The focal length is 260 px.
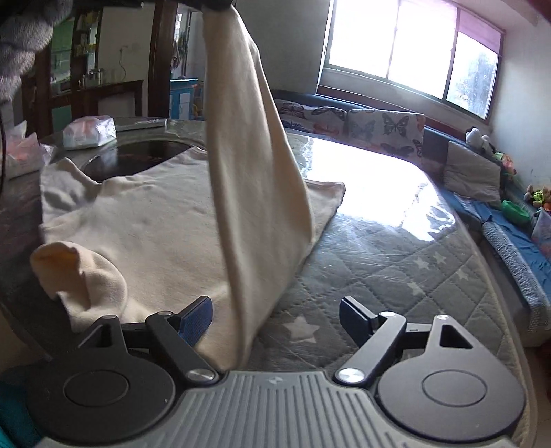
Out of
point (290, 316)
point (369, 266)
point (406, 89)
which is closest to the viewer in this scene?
point (290, 316)

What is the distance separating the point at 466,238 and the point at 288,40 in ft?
6.659

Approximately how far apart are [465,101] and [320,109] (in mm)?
1904

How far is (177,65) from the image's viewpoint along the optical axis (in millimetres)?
2817

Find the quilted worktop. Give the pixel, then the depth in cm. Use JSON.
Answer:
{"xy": [395, 261], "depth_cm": 25.7}

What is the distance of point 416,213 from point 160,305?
37.5 cm

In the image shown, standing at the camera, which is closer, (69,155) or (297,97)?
(69,155)

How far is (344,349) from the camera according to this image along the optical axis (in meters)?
0.162

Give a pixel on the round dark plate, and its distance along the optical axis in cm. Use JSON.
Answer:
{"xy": [134, 157], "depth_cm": 42.0}

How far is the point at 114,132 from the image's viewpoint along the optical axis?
0.494 meters

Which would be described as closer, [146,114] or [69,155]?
[69,155]

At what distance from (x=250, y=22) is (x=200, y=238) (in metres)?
2.176

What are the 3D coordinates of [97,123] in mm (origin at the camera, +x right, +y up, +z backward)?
(-397, 257, -426)

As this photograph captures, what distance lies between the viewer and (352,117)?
1.661 metres

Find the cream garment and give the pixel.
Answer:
[248,192]

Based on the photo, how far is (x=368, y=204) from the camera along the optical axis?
0.360m

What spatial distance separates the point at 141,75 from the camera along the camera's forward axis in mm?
1865

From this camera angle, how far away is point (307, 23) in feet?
4.817

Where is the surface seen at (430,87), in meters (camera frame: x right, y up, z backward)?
(1.669, 1.634, -2.025)

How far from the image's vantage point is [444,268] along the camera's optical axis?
0.843 ft
